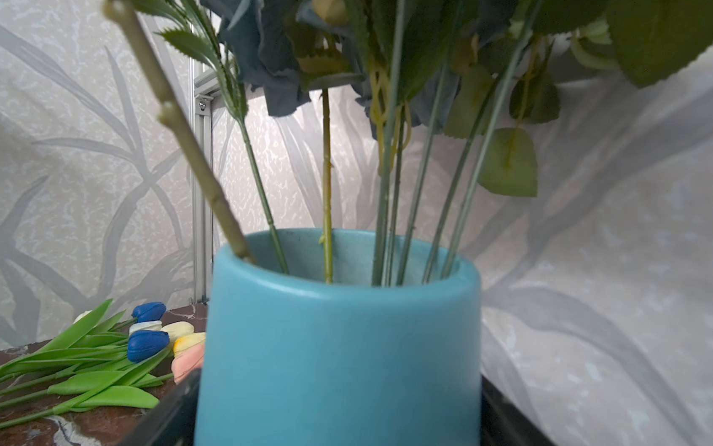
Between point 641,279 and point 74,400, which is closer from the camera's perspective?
point 641,279

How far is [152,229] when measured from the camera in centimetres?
52.2

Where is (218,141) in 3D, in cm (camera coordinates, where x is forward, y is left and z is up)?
(53.0, 27.1, 14.8)

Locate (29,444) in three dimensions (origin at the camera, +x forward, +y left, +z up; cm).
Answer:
(23.1, 29.7, -18.8)

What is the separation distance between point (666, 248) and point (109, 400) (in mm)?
464

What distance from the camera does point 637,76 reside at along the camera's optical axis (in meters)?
0.143

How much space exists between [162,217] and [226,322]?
0.592 meters

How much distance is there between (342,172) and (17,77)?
1.677 ft

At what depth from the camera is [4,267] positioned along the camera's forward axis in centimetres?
38.5

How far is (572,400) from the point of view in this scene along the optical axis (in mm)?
192

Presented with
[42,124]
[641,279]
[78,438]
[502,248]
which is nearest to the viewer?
[641,279]

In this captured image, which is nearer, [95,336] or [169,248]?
[95,336]

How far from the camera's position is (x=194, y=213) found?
565 mm

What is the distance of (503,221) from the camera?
213 mm

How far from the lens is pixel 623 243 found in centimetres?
17.4

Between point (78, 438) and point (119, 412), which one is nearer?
point (78, 438)

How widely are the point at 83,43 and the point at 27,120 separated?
5.72 inches

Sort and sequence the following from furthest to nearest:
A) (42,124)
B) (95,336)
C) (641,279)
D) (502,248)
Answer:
1. (42,124)
2. (95,336)
3. (502,248)
4. (641,279)

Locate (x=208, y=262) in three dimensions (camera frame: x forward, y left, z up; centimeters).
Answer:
(57.6, 31.5, -7.8)

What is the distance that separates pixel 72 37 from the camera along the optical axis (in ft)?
1.345

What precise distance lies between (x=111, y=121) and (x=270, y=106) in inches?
20.78

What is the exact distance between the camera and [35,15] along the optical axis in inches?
14.88

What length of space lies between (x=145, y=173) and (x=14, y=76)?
204 millimetres
